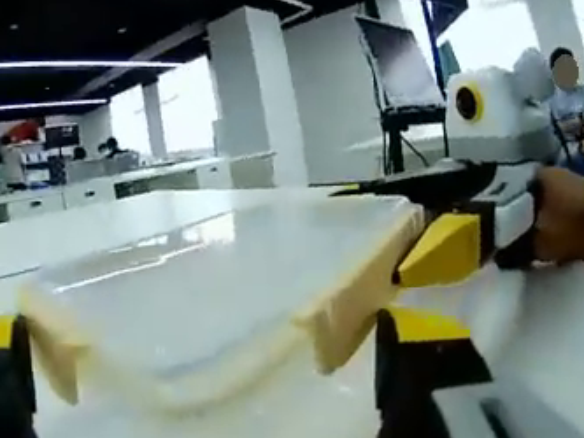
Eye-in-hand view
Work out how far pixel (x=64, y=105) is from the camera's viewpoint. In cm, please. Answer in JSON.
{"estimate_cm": 510.7}

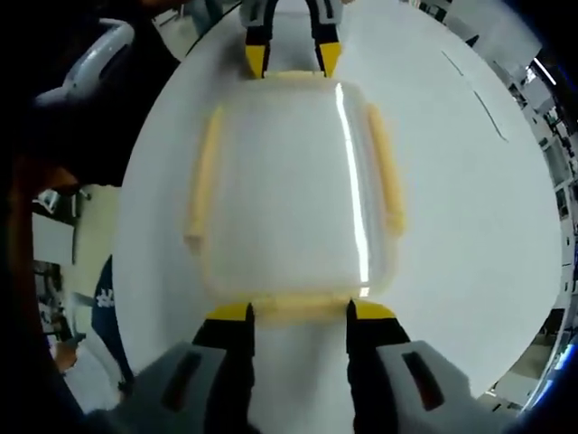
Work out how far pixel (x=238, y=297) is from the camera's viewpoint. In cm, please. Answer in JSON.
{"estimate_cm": 12.0}

